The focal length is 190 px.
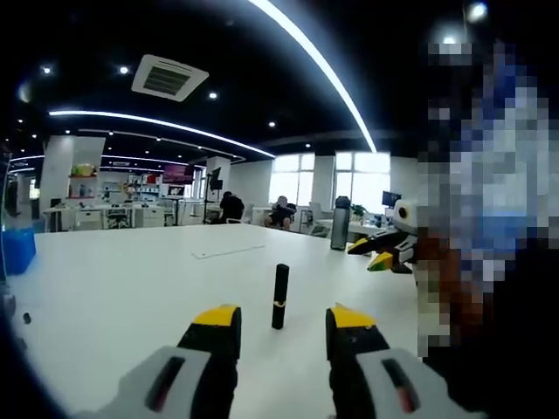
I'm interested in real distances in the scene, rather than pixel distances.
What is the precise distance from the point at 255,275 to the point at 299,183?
5.363 m

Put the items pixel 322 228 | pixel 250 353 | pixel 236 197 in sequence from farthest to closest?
pixel 236 197 → pixel 322 228 → pixel 250 353

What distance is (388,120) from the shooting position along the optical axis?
2844 mm

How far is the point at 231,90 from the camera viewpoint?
250.1cm

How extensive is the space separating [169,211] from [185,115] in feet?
8.765

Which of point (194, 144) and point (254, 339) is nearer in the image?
point (254, 339)

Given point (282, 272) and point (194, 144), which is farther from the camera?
point (194, 144)

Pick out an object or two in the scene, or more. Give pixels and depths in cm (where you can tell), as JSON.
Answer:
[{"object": "black lipstick", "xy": [279, 296], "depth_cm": 23.3}, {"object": "white table", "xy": [113, 279]}, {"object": "grey bottle", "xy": [340, 222], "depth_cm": 76.6}]

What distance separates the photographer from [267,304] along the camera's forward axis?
1.023 ft

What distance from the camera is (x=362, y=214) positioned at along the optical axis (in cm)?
303.7

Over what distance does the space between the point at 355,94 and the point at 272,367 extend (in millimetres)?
3342

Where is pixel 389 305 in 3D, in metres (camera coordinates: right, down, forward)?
(0.218, 0.174, 0.299)

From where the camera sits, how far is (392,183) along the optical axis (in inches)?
155.70

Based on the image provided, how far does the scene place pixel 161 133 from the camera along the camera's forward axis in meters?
3.883

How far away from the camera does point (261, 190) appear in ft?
20.301

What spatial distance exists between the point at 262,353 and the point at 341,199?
68.9 centimetres

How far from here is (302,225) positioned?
493.5 centimetres

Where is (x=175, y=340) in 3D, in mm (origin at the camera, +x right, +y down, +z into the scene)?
(-140, 156, 171)
